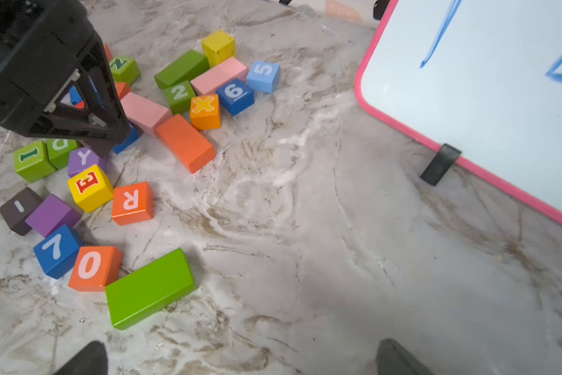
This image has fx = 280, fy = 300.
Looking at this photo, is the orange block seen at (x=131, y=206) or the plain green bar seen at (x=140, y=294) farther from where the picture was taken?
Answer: orange block
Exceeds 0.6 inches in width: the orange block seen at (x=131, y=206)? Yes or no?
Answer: yes
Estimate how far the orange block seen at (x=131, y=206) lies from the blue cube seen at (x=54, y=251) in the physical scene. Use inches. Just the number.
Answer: 2.6
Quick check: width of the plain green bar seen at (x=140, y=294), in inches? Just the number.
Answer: 1.2
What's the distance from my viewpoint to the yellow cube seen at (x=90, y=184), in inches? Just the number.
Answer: 9.7
